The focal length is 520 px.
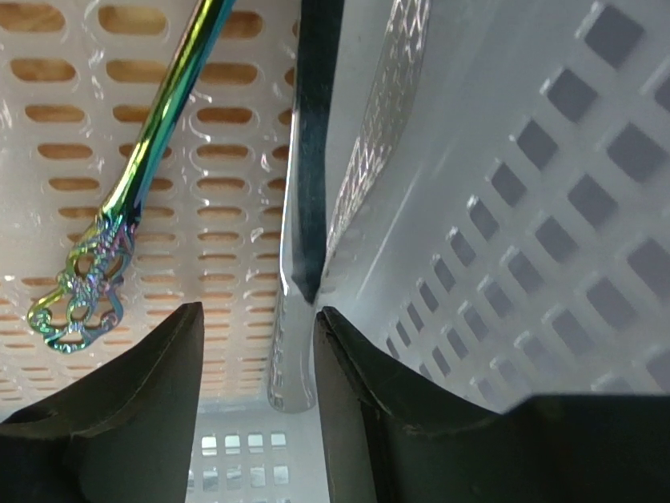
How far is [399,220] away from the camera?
133mm

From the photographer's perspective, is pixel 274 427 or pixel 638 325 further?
pixel 274 427

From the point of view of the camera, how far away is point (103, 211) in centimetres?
11.0

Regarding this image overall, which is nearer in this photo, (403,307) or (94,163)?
(94,163)

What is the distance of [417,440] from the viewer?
0.163 feet

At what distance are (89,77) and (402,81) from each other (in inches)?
2.22

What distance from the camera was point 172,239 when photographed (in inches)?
4.90

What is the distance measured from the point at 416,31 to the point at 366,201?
0.144 ft

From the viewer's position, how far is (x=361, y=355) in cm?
10.3

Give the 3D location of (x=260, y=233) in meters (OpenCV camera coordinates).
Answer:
(-0.019, -0.004, 0.128)

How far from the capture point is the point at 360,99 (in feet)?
0.330

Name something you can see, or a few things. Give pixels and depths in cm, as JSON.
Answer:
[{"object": "iridescent utensil", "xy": [161, 148], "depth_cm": 9.8}, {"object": "silver utensil handle", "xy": [290, 371], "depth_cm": 19.6}]

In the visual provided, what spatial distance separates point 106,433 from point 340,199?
0.258 ft

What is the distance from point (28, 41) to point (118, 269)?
63 mm

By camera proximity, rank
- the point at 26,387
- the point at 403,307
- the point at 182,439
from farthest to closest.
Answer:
the point at 26,387 > the point at 403,307 > the point at 182,439

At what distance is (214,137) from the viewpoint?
0.100 metres

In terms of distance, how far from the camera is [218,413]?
224 millimetres

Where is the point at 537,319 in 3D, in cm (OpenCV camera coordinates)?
(3.9, 1.3, 10.7)
